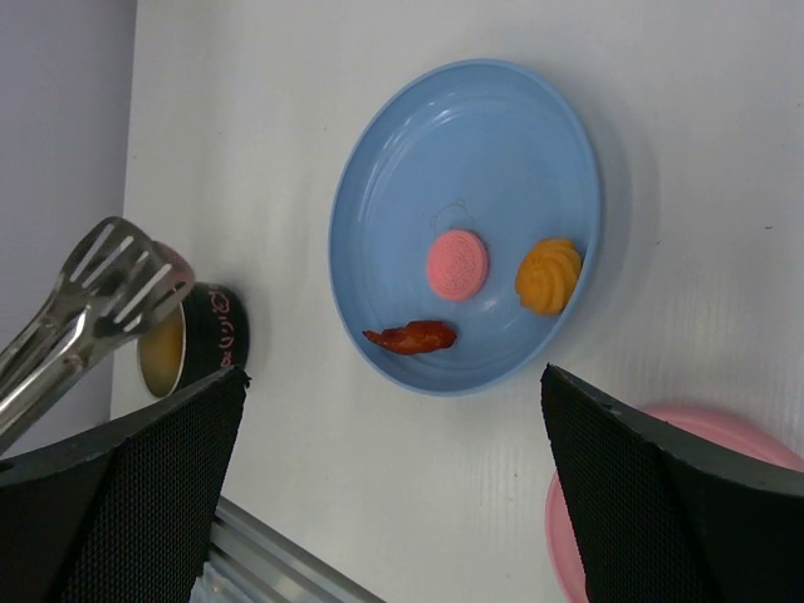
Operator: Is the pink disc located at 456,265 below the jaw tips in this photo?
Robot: No.
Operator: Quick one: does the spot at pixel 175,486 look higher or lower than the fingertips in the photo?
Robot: Lower.
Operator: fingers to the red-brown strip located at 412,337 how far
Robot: 6.4 inches.
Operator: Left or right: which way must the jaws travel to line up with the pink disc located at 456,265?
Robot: Right.
